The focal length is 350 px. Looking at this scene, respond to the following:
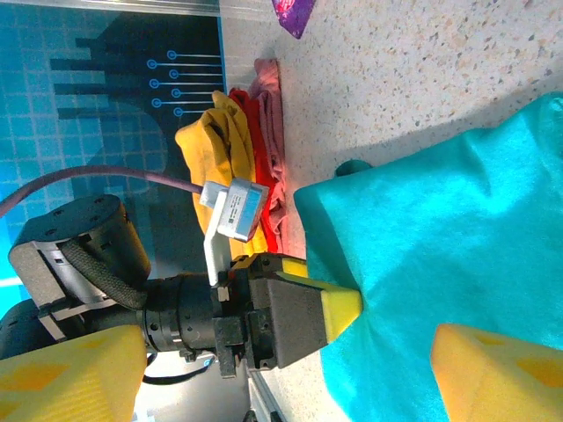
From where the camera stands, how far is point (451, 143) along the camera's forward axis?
15.5 centimetres

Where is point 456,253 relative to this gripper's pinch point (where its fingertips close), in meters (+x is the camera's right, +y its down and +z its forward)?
(0.078, -0.017, 0.065)

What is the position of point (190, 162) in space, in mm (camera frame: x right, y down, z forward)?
(-153, -87, 570)

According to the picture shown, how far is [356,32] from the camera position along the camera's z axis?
0.237m

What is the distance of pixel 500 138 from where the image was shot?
0.131m

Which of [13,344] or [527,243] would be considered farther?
[13,344]

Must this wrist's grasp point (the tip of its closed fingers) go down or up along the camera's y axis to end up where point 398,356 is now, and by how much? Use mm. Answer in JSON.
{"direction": "down", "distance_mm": 45}

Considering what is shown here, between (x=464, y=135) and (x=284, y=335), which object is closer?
(x=464, y=135)

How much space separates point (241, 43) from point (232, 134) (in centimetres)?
23.1

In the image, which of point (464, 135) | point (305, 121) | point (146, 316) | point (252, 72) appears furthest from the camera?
point (252, 72)

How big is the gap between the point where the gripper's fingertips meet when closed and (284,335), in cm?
13.2

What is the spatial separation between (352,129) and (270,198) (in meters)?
0.157

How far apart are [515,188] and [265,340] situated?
16.8 centimetres

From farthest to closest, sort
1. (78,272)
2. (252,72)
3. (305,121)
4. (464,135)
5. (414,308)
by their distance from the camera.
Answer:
(252,72) > (305,121) > (78,272) > (414,308) > (464,135)

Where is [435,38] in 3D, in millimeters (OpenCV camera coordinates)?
(77, -90, 174)

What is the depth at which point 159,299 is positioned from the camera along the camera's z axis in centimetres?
24.7

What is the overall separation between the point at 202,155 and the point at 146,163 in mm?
255

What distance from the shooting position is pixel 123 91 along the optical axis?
0.655m

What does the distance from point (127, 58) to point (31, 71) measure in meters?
0.163

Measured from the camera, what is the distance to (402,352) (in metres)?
0.187

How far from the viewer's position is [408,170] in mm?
172

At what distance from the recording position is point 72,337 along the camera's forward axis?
0.765 feet

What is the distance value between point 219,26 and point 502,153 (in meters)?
0.702

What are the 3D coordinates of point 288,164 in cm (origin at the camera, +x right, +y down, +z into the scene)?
(0.6, -5.6, 38.9)

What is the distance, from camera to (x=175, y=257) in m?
0.712

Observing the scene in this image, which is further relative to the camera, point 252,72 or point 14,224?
point 14,224

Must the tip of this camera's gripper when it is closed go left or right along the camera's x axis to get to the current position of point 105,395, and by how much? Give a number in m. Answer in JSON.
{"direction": "left", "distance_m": 0.040}
